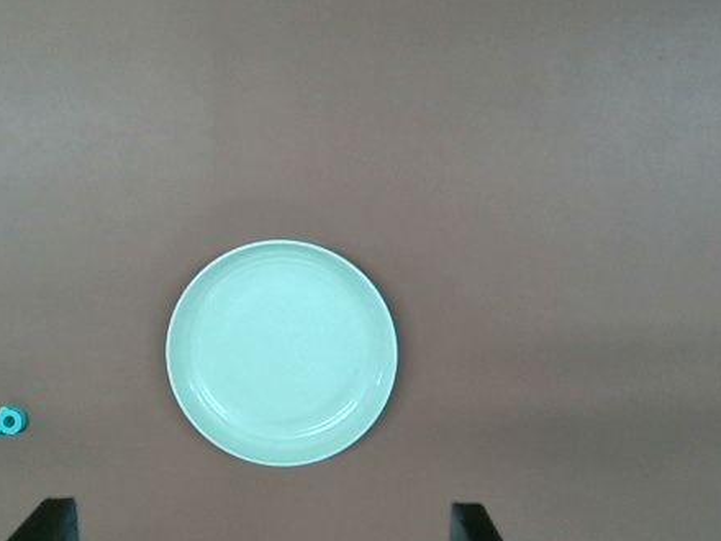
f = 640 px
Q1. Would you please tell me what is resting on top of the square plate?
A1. The plate is round, and it's empty.

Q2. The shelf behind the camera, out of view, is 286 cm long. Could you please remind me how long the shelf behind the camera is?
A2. 286 cm

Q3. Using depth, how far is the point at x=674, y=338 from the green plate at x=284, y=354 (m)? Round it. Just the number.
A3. 0.34

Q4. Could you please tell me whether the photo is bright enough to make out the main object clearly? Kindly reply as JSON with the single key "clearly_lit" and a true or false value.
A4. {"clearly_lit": true}

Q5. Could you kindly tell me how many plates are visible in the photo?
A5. There is one plate in the photo.

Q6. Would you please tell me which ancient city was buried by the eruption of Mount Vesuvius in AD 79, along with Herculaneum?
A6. The Roman city of Pompeii was buried by that eruption.

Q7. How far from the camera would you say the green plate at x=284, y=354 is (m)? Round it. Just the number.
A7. 0.56

